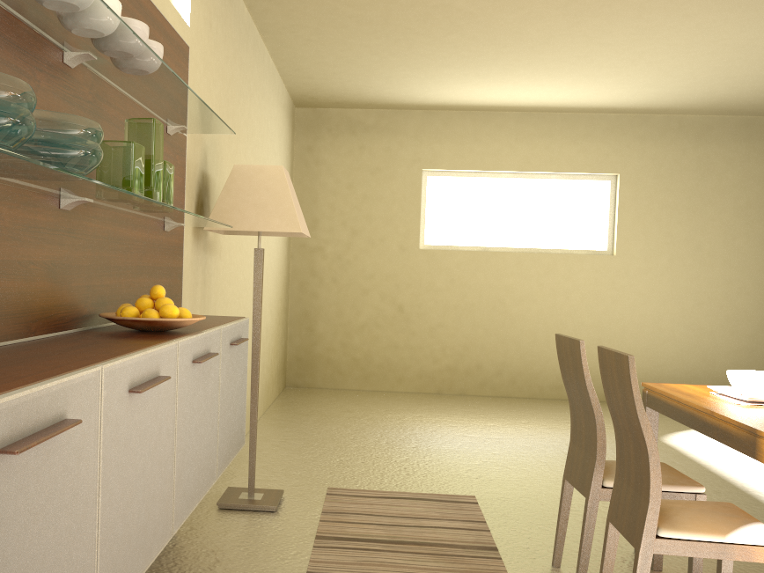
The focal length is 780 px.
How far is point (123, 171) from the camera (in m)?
2.20
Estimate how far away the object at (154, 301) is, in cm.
249.4
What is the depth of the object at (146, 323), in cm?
251.3
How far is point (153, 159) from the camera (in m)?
2.38
